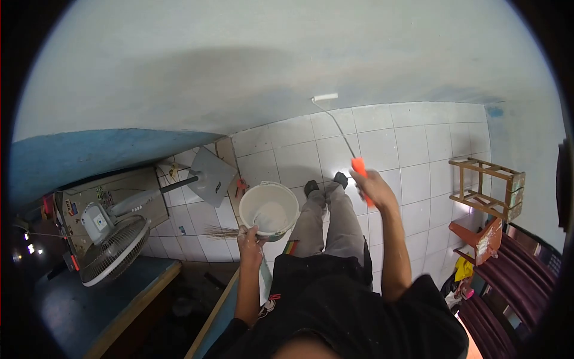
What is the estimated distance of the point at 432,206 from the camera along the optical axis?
3.741 ft

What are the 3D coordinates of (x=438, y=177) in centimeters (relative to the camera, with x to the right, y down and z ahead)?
(113.6, -6.2, 107.3)

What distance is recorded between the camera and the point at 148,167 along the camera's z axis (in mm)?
1104

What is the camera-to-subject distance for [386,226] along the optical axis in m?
0.38

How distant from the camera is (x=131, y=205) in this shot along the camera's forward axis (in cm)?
55.0

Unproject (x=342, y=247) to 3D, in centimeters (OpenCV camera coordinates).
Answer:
(16.2, 19.6, 53.9)

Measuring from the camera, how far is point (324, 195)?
1214 millimetres

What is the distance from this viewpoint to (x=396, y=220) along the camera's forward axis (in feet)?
1.18

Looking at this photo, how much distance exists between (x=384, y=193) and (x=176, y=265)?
185.4 centimetres

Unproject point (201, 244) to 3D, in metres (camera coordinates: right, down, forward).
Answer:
(-0.754, 0.503, 1.384)

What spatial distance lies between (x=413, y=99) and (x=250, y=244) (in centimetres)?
129.4

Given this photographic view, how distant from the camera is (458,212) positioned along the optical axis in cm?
111.7

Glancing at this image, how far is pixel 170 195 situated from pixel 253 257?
1.27 meters

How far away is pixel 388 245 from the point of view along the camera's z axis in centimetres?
36.8

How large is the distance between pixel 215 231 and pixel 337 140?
114.1cm

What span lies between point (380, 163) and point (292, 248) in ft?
3.01

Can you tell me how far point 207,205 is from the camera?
1301 mm

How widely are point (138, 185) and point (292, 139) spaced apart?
46.68 inches
